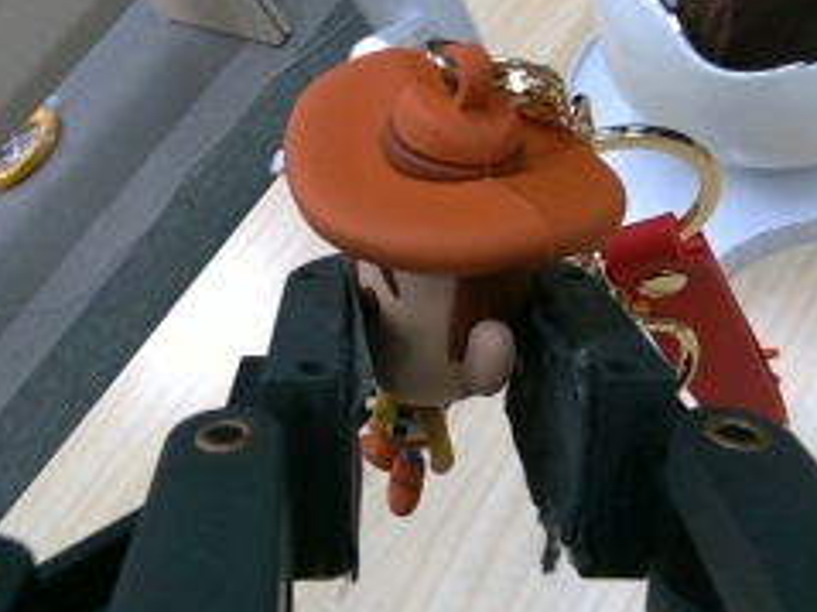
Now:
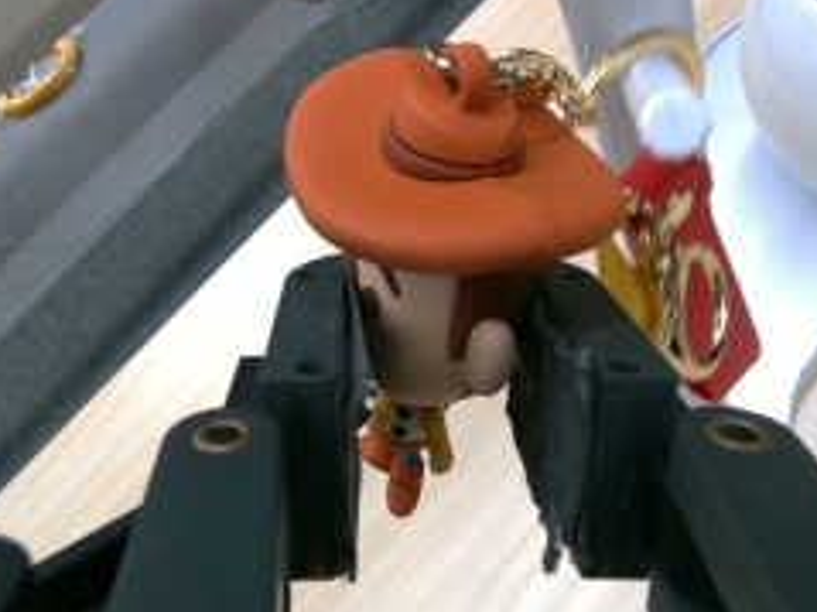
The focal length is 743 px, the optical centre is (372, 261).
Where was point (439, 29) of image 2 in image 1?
hidden
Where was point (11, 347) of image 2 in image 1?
[18, 413]
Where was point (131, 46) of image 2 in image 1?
[108, 109]
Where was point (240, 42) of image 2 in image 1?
[212, 93]
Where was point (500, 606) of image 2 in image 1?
[450, 546]
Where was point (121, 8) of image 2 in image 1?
[95, 74]
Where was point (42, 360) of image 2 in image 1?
[49, 423]
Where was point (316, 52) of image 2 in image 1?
[285, 95]
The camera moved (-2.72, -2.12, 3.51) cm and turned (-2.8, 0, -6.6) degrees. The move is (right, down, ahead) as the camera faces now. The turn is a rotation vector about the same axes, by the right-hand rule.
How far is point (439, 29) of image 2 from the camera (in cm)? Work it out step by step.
Match in image 1: hidden, so can't triangulate
Depth by eye: about 166.8 cm
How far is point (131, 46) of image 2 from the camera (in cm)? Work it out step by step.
Match in image 1: (108, 109)
Lens distortion: small
With the camera's turn undone = (108, 109) rotated by (2.8, 0, 6.6) degrees = (126, 41)
Parallax in x = 126 - 131 = -5 px, too small to triangulate
Depth by eye: about 221.1 cm
